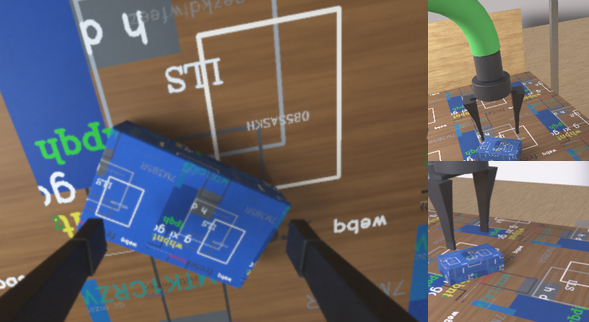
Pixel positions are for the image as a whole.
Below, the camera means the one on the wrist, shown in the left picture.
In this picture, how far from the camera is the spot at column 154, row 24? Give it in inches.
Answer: 5.1 inches from the camera.
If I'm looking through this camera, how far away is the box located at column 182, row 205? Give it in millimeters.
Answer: Approximately 125 millimeters.
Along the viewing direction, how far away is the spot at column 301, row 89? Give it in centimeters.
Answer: It's about 14.5 centimeters away.
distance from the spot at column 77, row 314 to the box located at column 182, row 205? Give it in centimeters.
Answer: Just about 13.0 centimeters.
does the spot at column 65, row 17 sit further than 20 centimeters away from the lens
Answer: no
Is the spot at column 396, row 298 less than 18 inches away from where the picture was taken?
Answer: yes
